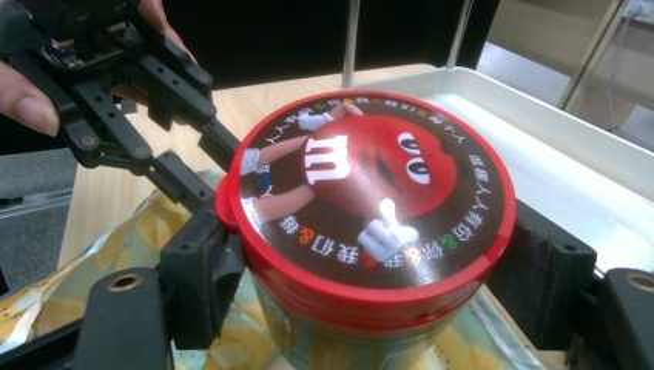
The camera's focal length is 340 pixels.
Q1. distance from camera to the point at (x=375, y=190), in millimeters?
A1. About 75 mm.

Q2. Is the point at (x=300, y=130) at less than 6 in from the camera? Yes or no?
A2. yes

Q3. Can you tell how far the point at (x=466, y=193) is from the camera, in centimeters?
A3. 7.6 cm, roughly.

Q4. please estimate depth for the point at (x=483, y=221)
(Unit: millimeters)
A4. 71 mm or so.

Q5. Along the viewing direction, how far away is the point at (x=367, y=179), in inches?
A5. I'd estimate 3.0 in.

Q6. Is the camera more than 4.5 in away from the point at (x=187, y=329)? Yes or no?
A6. no

